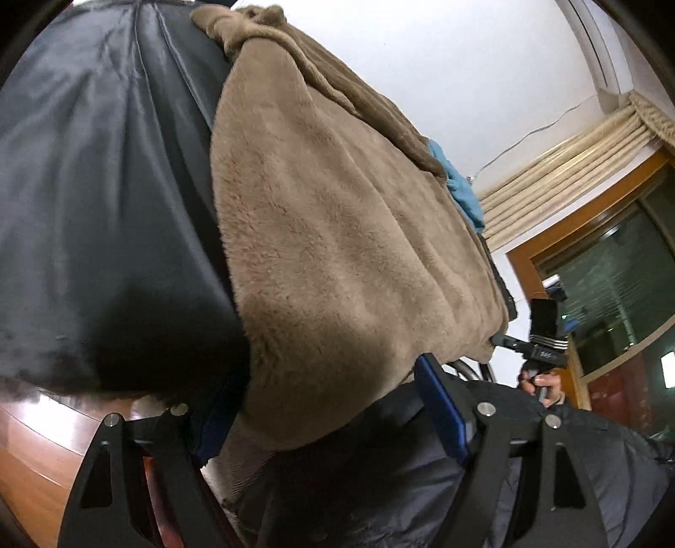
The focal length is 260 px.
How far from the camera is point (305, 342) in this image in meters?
0.073

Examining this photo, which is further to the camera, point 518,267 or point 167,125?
point 518,267

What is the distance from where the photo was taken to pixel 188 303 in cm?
6.3

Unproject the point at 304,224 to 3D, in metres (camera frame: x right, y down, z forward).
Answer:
(-0.009, -0.021, 0.086)

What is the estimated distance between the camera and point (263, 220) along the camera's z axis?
0.076 metres

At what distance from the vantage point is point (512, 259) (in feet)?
3.985

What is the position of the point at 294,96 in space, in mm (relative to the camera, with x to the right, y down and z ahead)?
(-21, -108, 117)

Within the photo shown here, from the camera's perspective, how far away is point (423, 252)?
0.156 metres

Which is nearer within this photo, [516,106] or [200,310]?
[200,310]

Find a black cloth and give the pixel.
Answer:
[85, 190]

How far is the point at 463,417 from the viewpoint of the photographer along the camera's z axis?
0.215 feet

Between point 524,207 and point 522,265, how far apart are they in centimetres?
33.1

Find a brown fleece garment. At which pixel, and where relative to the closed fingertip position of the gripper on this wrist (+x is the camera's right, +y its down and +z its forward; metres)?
(338, 232), offset (0.002, -0.055, -0.034)

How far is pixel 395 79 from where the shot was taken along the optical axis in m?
0.886

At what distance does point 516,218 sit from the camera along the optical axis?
114.5 cm

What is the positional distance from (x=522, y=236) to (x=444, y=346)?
1.519m

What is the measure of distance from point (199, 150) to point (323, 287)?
7.5cm

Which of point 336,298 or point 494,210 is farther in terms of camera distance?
point 494,210

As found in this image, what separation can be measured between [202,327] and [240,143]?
0.066 m
